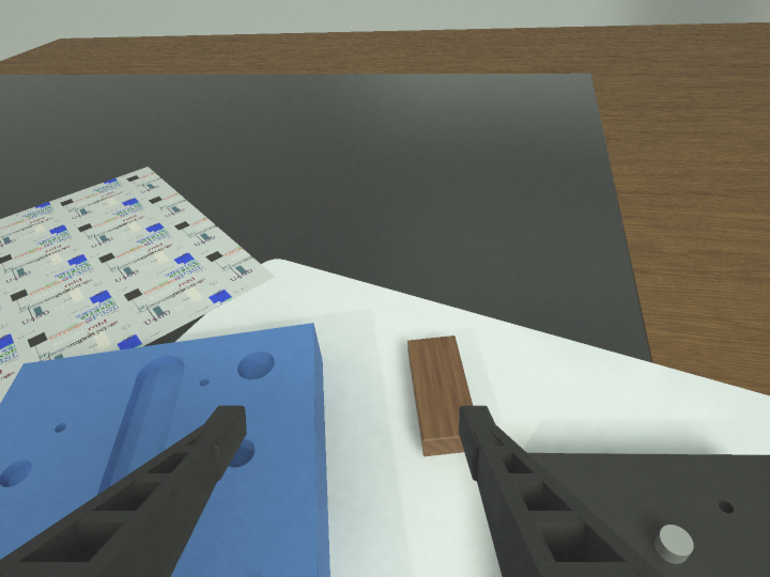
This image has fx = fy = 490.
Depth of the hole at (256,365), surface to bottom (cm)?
1.2 centimetres
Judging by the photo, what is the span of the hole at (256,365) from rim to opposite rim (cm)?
2.1 centimetres
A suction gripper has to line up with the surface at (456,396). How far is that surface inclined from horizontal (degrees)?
0°
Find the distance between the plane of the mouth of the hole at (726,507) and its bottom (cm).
0.3 centimetres
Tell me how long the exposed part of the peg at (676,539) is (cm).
0.8 centimetres
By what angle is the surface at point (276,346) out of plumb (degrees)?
90°
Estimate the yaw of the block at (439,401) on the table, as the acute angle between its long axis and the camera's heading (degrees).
1°
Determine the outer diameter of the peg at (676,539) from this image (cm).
1.2 centimetres
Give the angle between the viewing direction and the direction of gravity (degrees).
50°
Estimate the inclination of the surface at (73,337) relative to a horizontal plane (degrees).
0°
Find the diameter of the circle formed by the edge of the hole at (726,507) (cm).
0.5 centimetres
